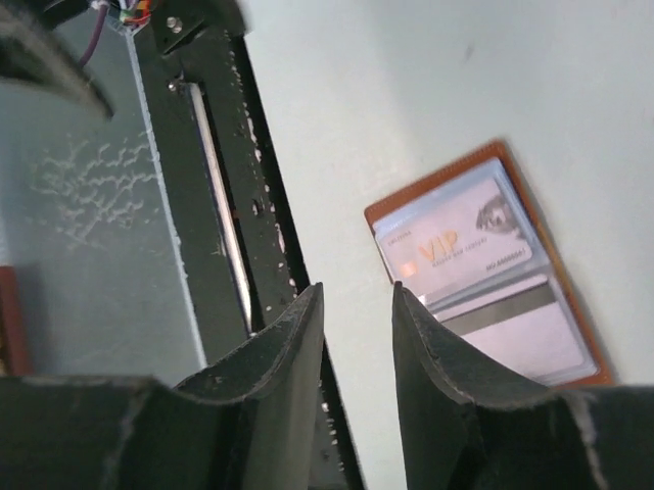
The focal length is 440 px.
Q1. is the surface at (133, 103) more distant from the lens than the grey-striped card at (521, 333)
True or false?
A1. True.

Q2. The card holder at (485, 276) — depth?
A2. 25.9 centimetres.

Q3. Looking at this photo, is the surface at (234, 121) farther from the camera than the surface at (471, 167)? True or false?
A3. True.

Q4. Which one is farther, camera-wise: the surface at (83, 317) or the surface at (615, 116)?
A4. The surface at (83, 317).

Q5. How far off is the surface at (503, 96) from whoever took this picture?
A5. 26.2 centimetres.

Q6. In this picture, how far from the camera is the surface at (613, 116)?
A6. 22.9 centimetres.

